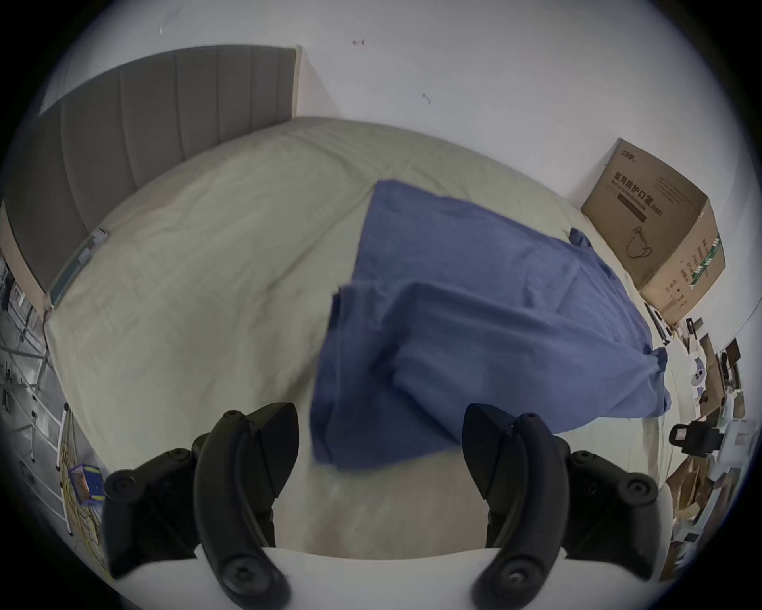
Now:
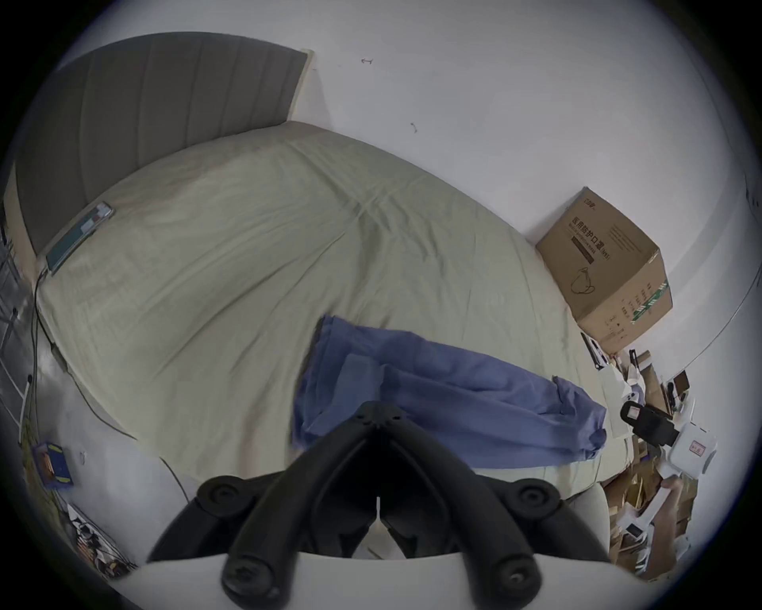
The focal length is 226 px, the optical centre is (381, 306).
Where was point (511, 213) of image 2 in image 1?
[549, 176]
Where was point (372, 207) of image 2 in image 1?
[392, 177]
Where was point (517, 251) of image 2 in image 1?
[566, 215]
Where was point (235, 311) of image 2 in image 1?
[211, 319]
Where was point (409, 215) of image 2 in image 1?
[438, 181]
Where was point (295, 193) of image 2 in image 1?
[297, 174]
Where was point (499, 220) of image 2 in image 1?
[539, 185]
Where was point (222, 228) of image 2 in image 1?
[209, 225]
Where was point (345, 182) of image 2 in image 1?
[358, 157]
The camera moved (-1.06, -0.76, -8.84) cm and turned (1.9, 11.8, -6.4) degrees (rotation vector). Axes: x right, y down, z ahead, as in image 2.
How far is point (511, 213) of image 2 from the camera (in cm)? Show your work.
Same point in image 1: (549, 176)
Lens distortion: too large to triangulate
Depth ~ 102.4 cm
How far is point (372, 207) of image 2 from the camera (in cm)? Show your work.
Same point in image 1: (392, 177)
Lens distortion: too large to triangulate
Depth ~ 45.1 cm
